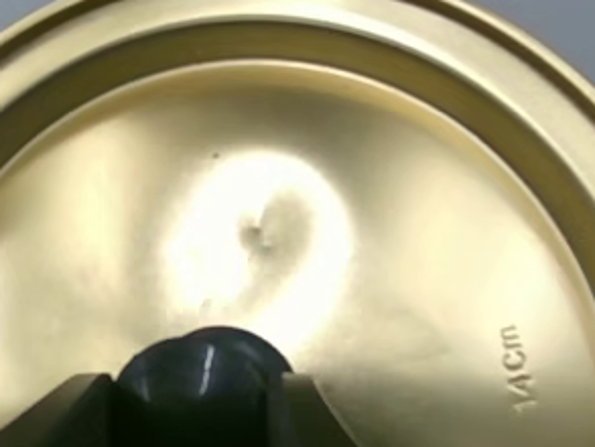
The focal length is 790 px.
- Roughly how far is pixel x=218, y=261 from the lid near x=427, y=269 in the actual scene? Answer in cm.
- I get 3.8cm.
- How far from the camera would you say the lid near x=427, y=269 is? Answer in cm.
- 14.2cm or so.
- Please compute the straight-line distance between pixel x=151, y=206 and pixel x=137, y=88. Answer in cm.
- About 2.4cm, straight-line.
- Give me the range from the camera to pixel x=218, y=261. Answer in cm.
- 14.6cm or so.
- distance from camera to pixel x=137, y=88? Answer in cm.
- 15.4cm.
